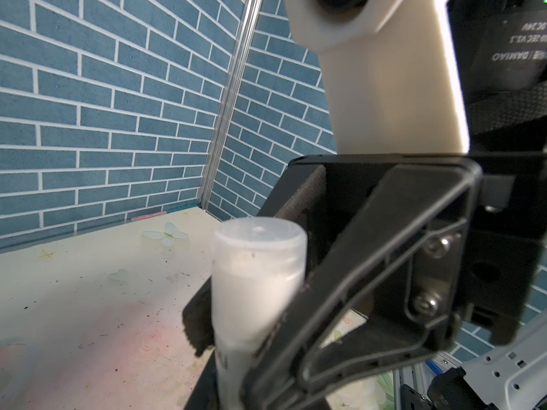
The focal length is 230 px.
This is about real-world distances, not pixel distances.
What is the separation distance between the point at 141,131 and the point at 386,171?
1.989 ft

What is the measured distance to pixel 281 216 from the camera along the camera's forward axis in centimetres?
9.1

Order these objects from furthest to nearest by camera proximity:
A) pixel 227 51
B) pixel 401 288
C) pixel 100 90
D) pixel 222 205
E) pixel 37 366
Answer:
pixel 222 205 → pixel 227 51 → pixel 100 90 → pixel 37 366 → pixel 401 288

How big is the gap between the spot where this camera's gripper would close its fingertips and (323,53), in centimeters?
11.4

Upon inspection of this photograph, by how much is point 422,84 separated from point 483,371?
16.37 inches

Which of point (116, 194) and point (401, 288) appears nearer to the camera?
point (401, 288)

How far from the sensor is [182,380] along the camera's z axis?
0.315 m

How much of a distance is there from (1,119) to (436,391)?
77.5cm

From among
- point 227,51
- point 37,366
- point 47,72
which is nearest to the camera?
point 37,366

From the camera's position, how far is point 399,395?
1.475ft

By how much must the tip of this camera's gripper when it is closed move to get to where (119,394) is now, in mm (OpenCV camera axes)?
(-195, 176, 179)

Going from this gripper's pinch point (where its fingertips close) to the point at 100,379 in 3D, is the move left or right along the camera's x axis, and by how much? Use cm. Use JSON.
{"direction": "left", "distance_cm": 22.5}

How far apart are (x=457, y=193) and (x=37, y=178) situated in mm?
598

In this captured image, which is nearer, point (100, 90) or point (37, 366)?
point (37, 366)

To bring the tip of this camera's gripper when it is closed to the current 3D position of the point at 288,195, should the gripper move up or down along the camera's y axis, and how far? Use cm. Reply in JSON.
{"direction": "up", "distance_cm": 6.1}

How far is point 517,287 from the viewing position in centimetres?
8.1

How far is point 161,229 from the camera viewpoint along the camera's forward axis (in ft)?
1.996

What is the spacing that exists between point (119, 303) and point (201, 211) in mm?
436

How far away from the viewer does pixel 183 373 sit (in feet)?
1.060

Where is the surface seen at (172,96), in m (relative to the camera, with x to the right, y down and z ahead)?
(-0.261, -0.255, 0.587)

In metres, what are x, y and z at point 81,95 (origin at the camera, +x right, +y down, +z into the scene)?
(-0.359, -0.191, 0.415)

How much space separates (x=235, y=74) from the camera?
2.398 feet

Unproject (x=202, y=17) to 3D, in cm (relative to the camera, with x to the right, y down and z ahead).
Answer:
(-17.5, -42.0, 57.7)

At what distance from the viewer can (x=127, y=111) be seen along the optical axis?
49.9 centimetres

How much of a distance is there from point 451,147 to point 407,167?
0.023 metres

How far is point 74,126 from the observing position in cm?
42.2
